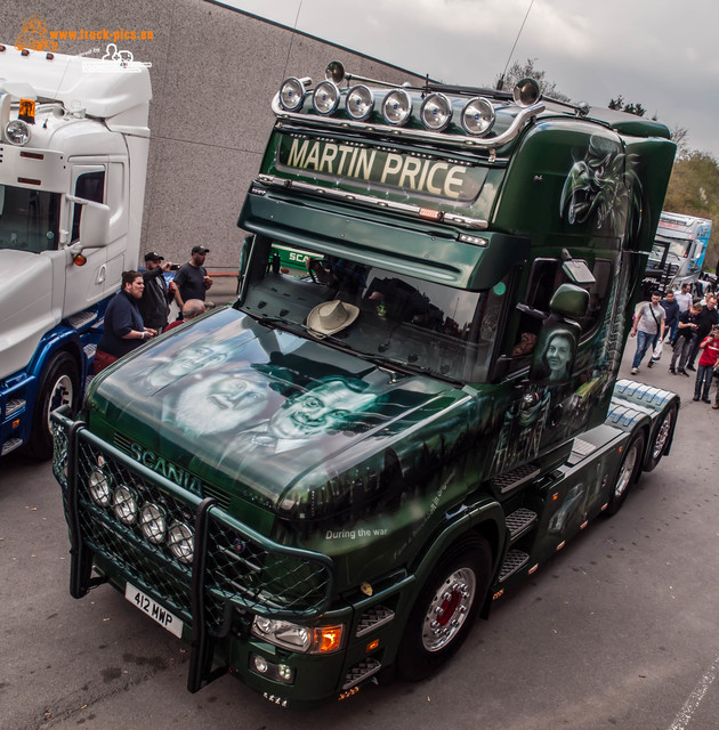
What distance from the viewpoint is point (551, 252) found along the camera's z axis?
15.8ft

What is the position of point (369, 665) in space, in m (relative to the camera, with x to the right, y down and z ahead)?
(0.05, 1.69, 4.10)

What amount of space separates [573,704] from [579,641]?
81 cm

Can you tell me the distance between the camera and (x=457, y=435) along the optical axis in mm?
4277

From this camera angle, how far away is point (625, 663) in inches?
214

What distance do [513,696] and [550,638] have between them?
2.86ft

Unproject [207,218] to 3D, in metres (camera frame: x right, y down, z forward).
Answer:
(-3.41, -3.28, 16.33)

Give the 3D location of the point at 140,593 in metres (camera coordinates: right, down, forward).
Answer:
(-1.28, 1.34, 4.27)

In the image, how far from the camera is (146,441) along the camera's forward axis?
414cm

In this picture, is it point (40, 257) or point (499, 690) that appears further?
point (40, 257)

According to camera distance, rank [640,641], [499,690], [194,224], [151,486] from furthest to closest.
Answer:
1. [194,224]
2. [640,641]
3. [499,690]
4. [151,486]

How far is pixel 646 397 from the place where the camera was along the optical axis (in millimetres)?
8922

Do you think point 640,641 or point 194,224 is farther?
point 194,224

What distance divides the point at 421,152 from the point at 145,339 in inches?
167

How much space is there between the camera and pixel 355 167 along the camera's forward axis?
4.87 m

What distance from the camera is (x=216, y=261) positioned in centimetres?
1719

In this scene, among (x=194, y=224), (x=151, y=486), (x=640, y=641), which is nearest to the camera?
(x=151, y=486)

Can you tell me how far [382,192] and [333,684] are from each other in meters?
2.97

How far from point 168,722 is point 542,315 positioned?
331 centimetres

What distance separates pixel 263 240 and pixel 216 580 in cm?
263

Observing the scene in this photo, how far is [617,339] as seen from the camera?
20.2 feet

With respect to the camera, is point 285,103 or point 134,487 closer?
point 134,487

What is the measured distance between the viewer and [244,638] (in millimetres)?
3824
